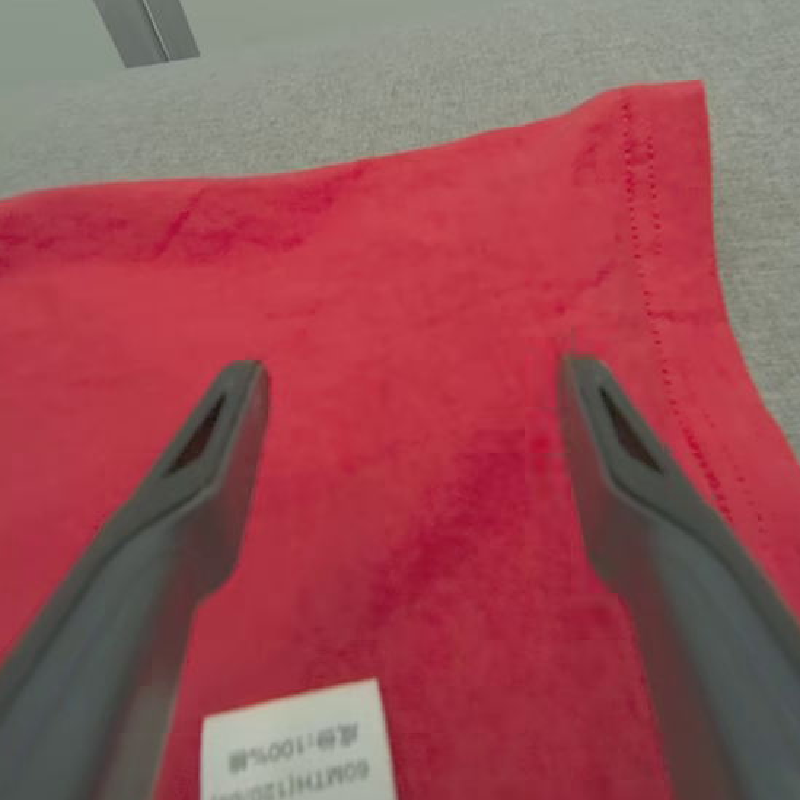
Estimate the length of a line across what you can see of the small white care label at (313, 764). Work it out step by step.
Physical span ≈ 2.7 cm
Edge pixels: (201, 764), (391, 764)
Span in the image = 391 - 201 = 190 px
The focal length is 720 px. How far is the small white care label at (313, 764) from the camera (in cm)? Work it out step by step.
Depth = focal length × physical span / span in the image = 720 × 2.7 / 190 = 10.2 cm
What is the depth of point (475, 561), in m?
0.11
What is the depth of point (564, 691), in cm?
10.0
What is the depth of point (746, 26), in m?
0.24
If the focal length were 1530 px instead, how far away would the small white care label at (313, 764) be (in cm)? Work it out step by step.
Depth = focal length × physical span / span in the image = 1530 × 2.7 / 190 = 21.7 cm
